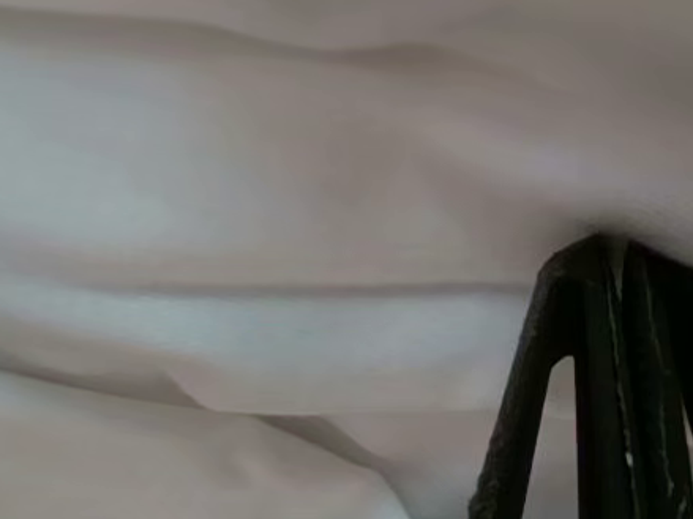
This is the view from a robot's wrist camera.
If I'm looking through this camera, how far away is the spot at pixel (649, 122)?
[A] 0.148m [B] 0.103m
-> B
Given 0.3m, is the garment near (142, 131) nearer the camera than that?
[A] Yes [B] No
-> A
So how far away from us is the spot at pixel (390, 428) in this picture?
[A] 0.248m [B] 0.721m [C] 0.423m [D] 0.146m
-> D
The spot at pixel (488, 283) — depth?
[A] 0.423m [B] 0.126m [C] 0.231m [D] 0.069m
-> B
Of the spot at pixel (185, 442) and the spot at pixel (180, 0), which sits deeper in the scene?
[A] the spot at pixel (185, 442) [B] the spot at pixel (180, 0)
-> A
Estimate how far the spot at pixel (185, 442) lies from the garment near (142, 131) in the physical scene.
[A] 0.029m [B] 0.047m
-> B
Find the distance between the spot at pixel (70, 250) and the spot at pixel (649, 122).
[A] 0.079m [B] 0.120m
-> A
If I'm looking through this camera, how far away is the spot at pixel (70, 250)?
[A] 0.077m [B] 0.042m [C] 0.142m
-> C
